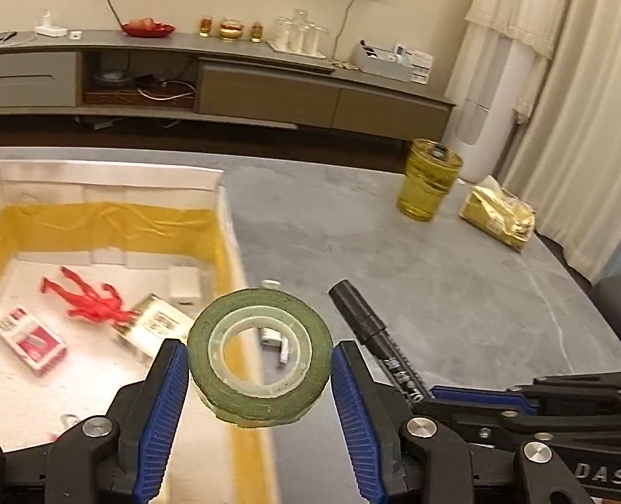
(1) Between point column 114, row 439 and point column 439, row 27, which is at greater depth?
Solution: point column 439, row 27
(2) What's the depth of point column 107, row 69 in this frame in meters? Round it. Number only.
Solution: 1.6
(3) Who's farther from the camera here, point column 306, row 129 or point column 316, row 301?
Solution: point column 306, row 129
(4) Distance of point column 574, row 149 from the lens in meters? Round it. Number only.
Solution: 1.6
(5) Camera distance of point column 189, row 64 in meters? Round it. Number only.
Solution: 1.7
